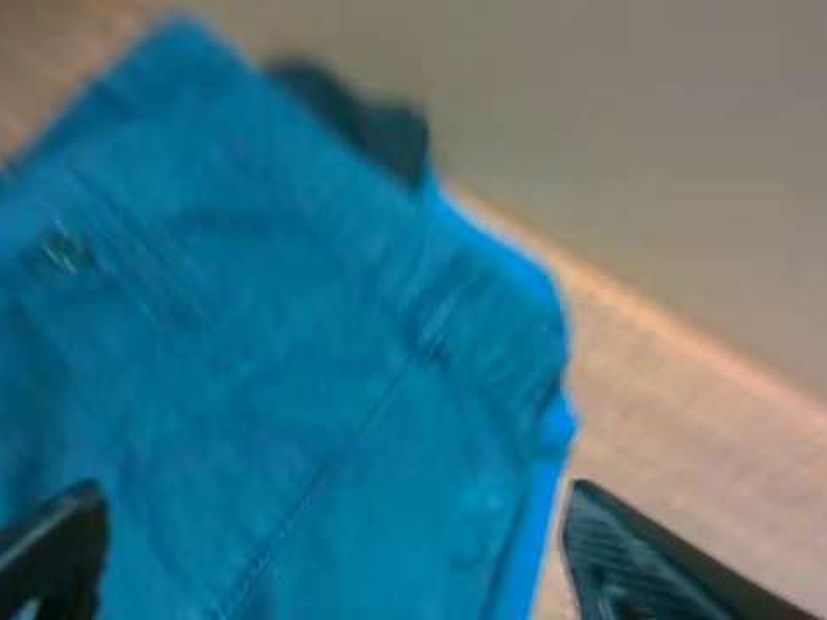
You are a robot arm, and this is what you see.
<question>How far is the dark garment at pixel (383, 130) beyond where the jaws currently end, along the gripper axis?</question>
<answer>22.3 centimeters in the pointing direction.</answer>
<question>which way in the cam pic up or down so the jaws face the dark garment at pixel (383, 130)</question>
<answer>Needs to go up.</answer>
<question>What's the lateral misalignment of the navy fabric at pixel (188, 321) relative to the jaws?</question>
<answer>Maybe 6.0 centimeters to the left.</answer>
<question>How much further along its pointing direction must the tool tip go to reach the level of the navy fabric at pixel (188, 321)?</question>
<answer>It's 12.7 centimeters.</answer>
<question>teleop check: sideways distance from claw to the dark garment at pixel (383, 130)?</question>
<answer>About 2.2 centimeters to the right, I think.</answer>
